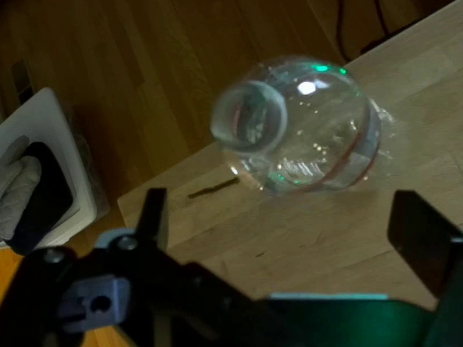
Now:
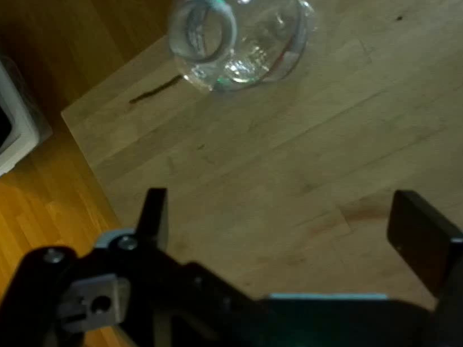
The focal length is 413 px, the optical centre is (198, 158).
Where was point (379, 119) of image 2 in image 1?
out of view
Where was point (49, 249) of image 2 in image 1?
on the gripper
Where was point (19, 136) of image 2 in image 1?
[78, 211]
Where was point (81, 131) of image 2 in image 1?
[135, 221]
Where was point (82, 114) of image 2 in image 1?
[138, 204]
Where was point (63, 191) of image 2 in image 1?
hidden
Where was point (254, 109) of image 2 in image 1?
[324, 220]
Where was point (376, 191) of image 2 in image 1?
out of view
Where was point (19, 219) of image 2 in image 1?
hidden
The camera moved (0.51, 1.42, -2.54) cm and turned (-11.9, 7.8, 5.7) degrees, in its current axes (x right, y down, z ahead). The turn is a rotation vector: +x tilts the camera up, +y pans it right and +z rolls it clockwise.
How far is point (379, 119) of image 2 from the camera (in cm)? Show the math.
Match in image 1: out of view, so can't triangulate
Depth: about 32.1 cm
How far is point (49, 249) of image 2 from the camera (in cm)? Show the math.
Match in image 1: it moves with the camera, so can't triangulate
Depth: about 10.8 cm
